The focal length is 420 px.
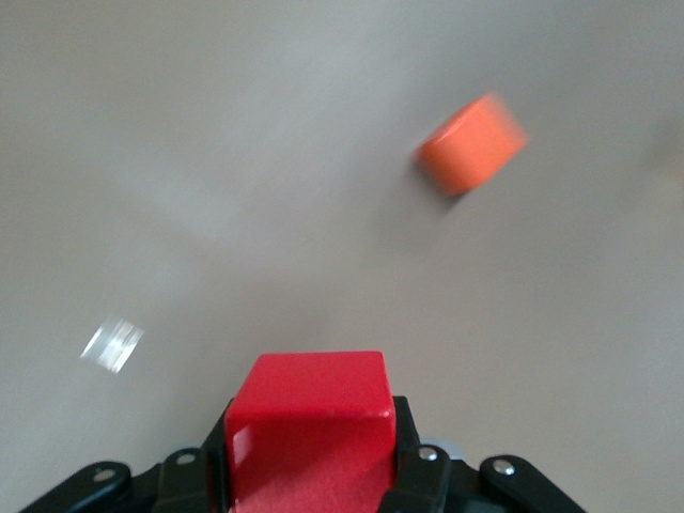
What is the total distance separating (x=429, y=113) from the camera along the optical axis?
350 millimetres

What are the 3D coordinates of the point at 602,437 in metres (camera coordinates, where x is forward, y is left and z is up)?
(0.409, -0.256, -0.176)

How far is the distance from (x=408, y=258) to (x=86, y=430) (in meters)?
0.29

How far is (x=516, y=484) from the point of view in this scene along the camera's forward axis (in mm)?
99

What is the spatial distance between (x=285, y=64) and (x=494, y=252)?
0.24 meters

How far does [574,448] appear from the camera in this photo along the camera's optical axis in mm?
404

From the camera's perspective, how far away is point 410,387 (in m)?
0.36

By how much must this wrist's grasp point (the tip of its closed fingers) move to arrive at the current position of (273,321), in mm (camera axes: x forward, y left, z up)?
(172, 48, 14)

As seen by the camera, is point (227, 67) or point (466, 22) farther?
point (466, 22)

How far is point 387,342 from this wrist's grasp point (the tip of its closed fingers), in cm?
19.8

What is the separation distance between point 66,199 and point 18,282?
0.227 feet

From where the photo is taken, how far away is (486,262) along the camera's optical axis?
0.37 metres

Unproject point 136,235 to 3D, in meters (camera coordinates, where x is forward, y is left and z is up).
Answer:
(0.311, 0.158, 0.019)

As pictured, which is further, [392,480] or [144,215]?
[144,215]

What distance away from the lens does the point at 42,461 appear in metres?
0.31

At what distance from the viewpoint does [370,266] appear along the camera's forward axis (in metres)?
0.35

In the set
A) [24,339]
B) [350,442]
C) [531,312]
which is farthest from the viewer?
[531,312]

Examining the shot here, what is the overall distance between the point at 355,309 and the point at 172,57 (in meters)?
0.24

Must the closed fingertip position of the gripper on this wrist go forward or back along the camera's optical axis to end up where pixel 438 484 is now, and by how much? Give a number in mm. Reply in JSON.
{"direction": "back", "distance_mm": 65}

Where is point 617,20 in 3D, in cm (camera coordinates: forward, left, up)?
(38.2, -25.2, 22.3)

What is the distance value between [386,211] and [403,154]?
0.05 meters

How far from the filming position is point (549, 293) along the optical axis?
1.267ft

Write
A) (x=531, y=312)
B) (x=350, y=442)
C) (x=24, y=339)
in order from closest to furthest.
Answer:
(x=350, y=442) → (x=24, y=339) → (x=531, y=312)

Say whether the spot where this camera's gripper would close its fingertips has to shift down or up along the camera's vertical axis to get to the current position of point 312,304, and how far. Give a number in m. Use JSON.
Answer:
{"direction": "up", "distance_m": 0.027}

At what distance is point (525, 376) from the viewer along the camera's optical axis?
1.269 ft

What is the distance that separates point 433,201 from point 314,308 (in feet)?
0.45

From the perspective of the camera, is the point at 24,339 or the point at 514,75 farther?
the point at 514,75
